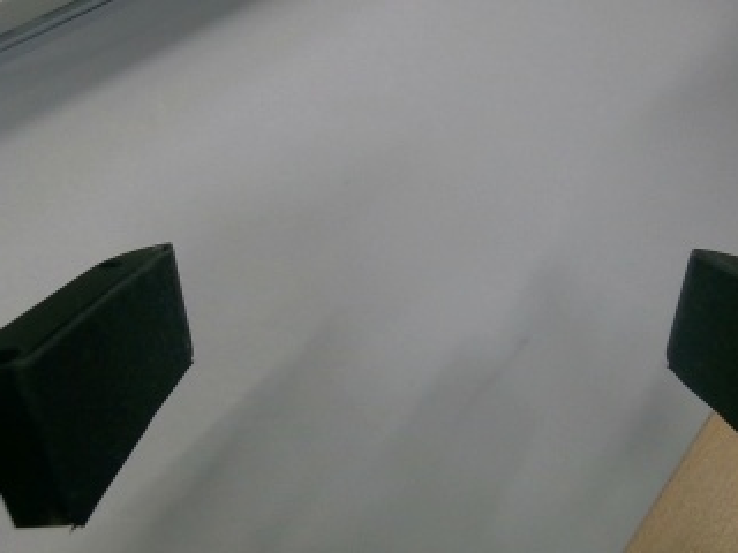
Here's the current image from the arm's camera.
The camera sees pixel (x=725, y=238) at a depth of 146 millimetres.
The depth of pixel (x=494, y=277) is 140 millimetres.
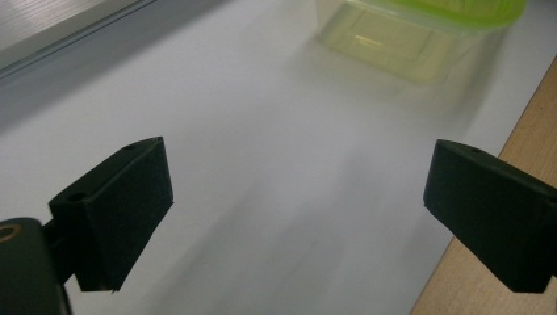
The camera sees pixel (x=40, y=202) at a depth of 134 millimetres.
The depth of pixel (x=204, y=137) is 155 millimetres.
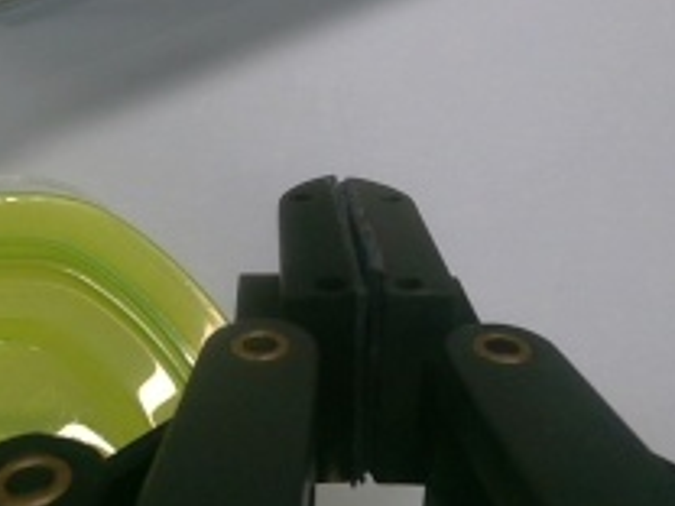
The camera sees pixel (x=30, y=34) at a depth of 177 millimetres.
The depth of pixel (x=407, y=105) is 186 millimetres.
